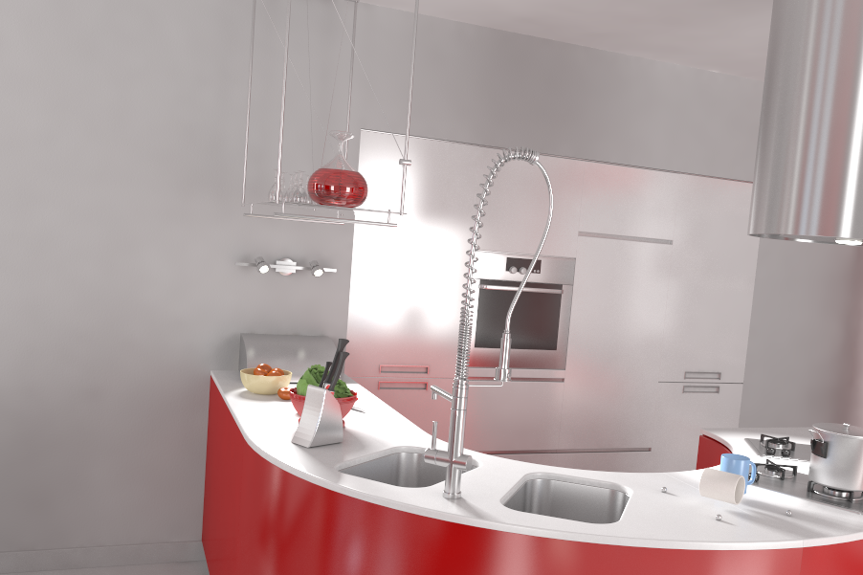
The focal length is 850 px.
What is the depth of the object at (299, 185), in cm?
334.0
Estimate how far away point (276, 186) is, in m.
3.345
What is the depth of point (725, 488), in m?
2.291
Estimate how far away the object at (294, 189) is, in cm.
343.0
